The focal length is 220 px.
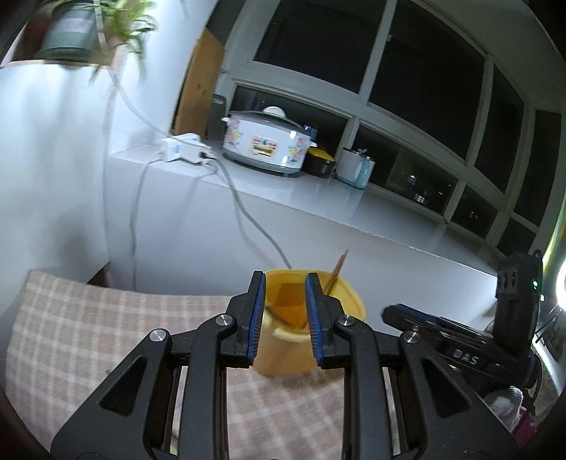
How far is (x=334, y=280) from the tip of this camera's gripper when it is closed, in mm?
194

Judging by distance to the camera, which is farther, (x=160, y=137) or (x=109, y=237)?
(x=160, y=137)

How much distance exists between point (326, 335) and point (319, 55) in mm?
1215

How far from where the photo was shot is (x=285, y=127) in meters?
0.54

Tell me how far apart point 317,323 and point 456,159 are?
1.50m

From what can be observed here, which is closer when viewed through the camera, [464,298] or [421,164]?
[464,298]

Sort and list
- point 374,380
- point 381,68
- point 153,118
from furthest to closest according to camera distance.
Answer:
point 381,68 > point 153,118 > point 374,380

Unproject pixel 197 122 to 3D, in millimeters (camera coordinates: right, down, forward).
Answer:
(-345, -406, 756)

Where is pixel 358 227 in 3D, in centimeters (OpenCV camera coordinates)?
(15.0, 0.6, 42.5)

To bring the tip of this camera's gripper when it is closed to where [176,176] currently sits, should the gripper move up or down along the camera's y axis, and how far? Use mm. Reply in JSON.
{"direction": "up", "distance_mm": 129}

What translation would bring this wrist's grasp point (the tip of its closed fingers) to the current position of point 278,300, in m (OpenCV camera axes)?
(-0.007, 0.078, 0.182)

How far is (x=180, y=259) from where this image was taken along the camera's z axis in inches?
17.53

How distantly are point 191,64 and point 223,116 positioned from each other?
17.80 inches

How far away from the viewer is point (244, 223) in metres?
0.42

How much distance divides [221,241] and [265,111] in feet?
1.39

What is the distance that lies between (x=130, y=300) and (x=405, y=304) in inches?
24.72

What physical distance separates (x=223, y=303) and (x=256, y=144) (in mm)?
394

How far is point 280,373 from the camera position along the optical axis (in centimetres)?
26.8

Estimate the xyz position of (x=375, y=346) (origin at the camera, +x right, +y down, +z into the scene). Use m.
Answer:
(0.031, 0.040, 0.060)

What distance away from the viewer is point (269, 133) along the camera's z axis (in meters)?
0.53

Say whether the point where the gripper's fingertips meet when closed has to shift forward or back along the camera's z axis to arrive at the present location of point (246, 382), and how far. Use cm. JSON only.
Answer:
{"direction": "forward", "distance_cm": 12.1}

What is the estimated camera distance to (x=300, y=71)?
0.90m

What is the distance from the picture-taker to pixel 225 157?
2.070ft

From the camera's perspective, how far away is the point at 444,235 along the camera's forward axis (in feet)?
2.40

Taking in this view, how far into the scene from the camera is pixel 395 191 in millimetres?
1140

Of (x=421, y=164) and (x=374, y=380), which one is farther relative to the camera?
(x=421, y=164)

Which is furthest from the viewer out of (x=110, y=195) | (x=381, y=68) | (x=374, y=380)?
(x=381, y=68)
